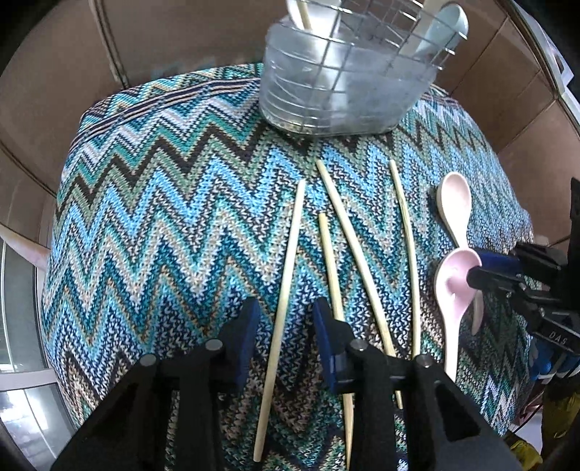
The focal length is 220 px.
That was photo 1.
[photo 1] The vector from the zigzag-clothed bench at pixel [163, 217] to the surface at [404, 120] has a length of 254 millimetres.
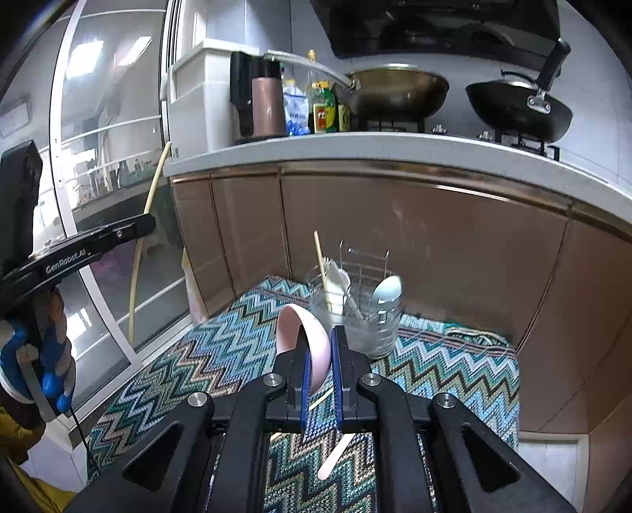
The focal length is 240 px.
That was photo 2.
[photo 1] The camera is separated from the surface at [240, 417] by 103 millimetres.
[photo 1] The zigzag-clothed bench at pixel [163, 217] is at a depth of 131 millimetres.
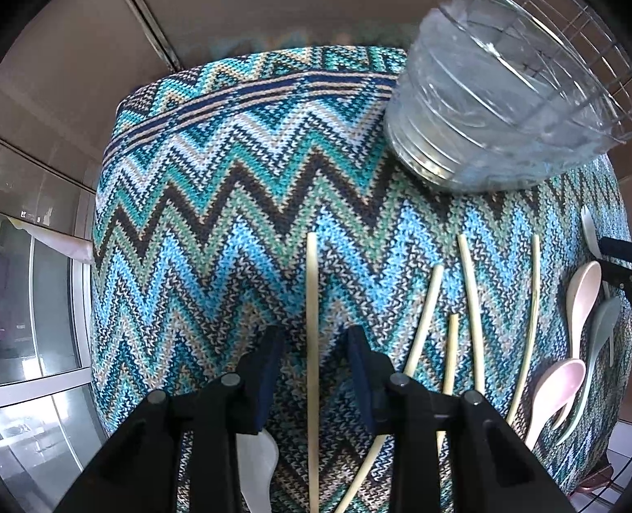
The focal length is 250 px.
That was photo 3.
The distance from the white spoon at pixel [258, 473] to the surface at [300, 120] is 212 millimetres.
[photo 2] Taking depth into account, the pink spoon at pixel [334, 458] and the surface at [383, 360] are 186 millimetres apart.
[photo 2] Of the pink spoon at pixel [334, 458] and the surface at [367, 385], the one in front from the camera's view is the surface at [367, 385].
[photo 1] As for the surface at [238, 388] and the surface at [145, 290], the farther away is the surface at [145, 290].
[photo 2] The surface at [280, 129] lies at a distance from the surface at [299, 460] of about 693 millimetres.
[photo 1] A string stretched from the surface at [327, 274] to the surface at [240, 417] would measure 107 millimetres.
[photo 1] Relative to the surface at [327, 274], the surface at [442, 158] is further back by 53 millimetres.
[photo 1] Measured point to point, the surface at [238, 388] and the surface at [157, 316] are 80 millimetres apart.
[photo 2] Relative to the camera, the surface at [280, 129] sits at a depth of 558 millimetres.
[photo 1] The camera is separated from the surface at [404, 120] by 196 millimetres.
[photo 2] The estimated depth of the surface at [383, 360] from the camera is 375 millimetres.
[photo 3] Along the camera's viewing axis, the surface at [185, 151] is 135 millimetres out.
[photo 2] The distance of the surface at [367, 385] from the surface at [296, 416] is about 26 millimetres.
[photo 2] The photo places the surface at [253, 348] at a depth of 414 millimetres.
